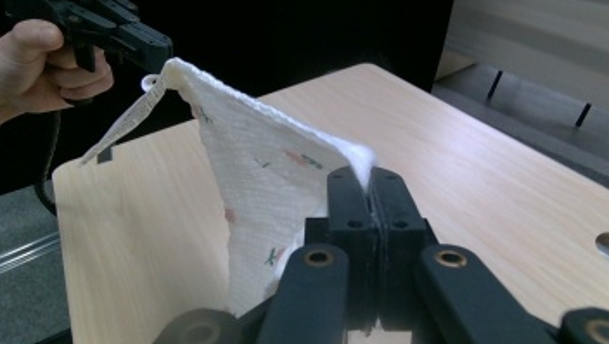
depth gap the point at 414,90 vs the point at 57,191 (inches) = 5.4
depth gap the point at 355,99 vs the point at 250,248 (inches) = 18.0
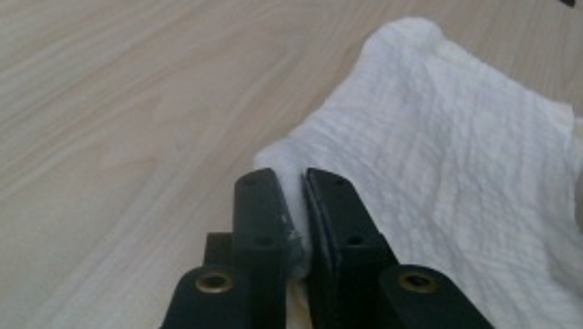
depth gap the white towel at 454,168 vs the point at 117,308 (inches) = 3.4
